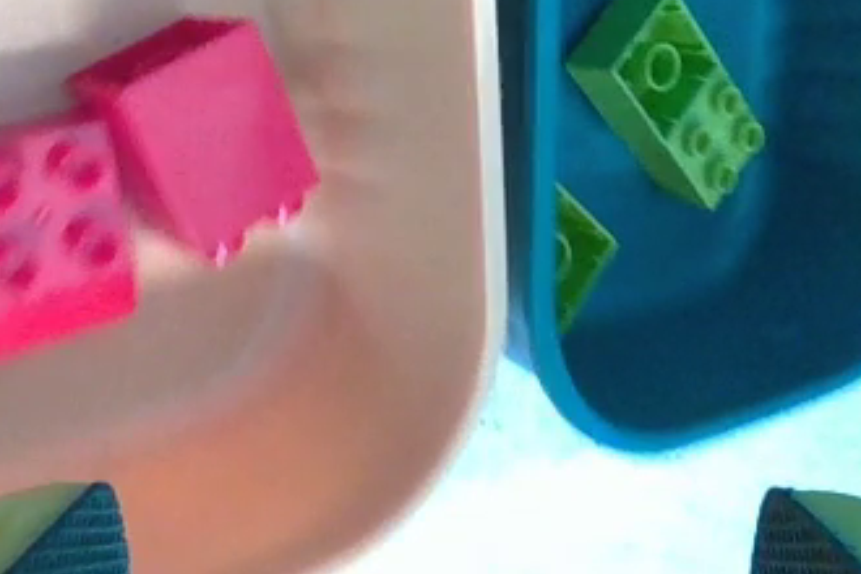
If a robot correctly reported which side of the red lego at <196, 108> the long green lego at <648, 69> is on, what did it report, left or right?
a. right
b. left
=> a.
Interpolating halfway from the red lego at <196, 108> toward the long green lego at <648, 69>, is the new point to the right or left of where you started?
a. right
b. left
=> a.
